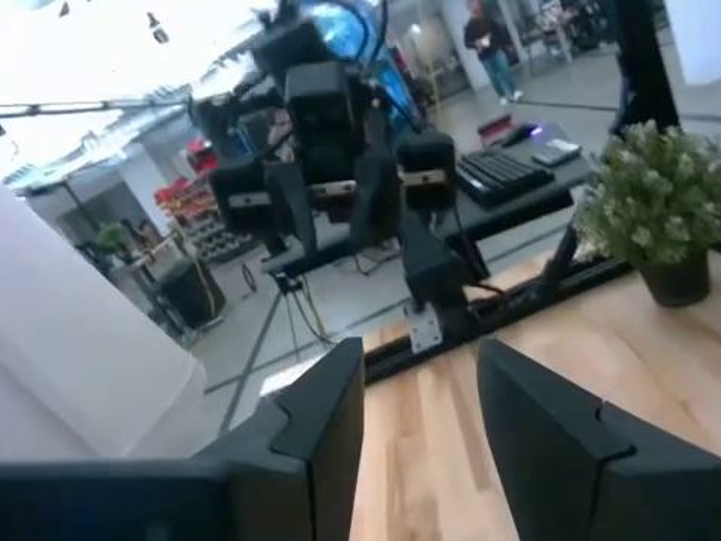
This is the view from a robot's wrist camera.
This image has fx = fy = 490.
The camera is separated from the spot at pixel 92,163 by four hundred thirty-six centimetres.
The camera is separated from the spot at pixel 697,110 by two hundred ninety-seven centimetres.
The camera is separated from the spot at pixel 102,86 by four hundred twenty-six centimetres.
The camera is separated from the spot at pixel 709,104 by two hundred ninety-four centimetres.
The camera is separated from the spot at pixel 561,59 by four hundred fifty-four centimetres.
The camera is separated from the spot at pixel 356,81 by thirty-seven centimetres.
The z-distance from the camera to the spot at pixel 547,78 is four hundred sixty-one centimetres.
